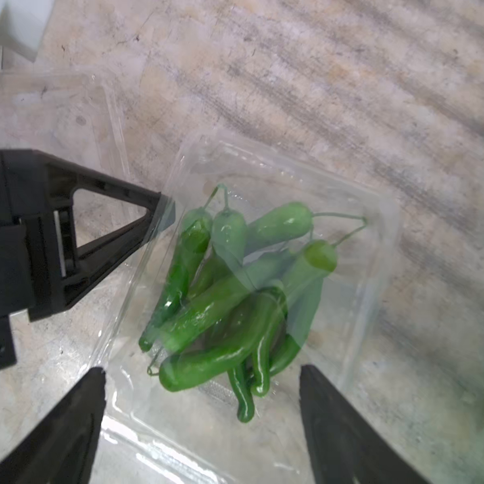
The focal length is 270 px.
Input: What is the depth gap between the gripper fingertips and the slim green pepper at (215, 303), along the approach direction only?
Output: 6.0cm
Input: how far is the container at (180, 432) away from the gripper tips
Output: 13.5cm
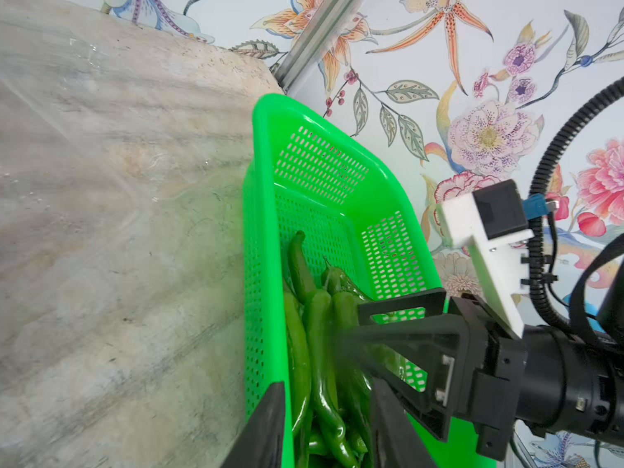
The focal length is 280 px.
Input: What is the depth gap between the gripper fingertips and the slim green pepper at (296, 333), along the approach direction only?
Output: 9.8cm
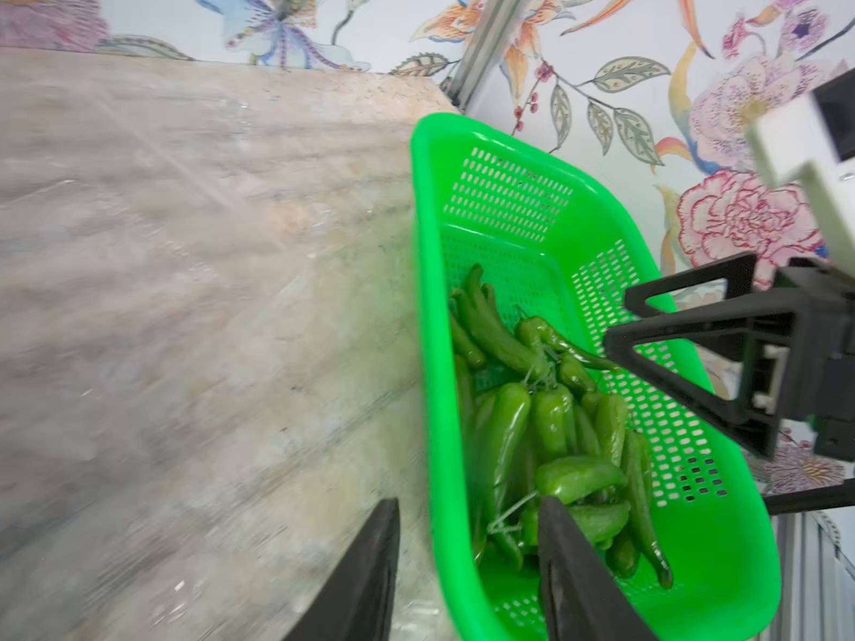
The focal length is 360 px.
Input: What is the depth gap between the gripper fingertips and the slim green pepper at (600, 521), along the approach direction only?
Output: 7.7cm
